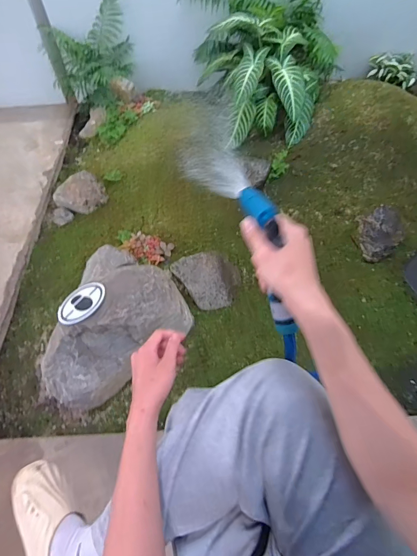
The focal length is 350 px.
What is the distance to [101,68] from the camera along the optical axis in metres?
1.752

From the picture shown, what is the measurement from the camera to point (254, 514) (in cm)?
47.2

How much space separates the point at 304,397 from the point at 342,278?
932mm

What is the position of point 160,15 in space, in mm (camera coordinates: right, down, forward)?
(-236, -1288, 1696)

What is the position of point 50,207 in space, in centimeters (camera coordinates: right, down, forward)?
(-76.1, -34.2, 166.4)

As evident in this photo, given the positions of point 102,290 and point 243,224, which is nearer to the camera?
point 243,224

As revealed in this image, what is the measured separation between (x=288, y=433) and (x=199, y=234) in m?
1.096

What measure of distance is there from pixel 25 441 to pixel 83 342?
0.331 meters

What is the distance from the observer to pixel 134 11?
5.566 ft

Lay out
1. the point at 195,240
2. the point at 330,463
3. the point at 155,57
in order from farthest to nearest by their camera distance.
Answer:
the point at 155,57
the point at 195,240
the point at 330,463

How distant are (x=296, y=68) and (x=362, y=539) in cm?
165.6

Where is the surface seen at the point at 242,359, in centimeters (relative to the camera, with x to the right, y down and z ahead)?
(12.0, 28.6, 121.6)

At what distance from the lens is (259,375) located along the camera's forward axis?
19.25 inches

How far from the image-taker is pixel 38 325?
1.333m

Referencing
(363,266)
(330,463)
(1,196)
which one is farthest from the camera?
(1,196)

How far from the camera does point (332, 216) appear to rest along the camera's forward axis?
1.405 meters

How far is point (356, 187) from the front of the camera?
4.750ft

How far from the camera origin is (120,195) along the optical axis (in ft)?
5.287

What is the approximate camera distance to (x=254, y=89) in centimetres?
152.4

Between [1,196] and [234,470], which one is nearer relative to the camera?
[234,470]

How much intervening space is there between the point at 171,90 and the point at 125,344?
1.508 metres

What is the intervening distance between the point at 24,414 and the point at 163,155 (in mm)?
1218

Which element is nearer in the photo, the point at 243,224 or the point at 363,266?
the point at 243,224
